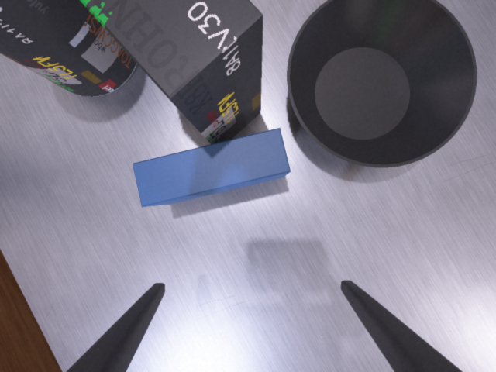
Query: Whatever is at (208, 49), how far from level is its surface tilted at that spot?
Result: 0 deg.
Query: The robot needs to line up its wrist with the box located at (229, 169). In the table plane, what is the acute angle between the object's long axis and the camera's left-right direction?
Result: 13 deg.
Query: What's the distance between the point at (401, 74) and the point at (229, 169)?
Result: 5.9 in.
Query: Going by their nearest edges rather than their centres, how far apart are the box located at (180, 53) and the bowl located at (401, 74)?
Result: 0.7 in.
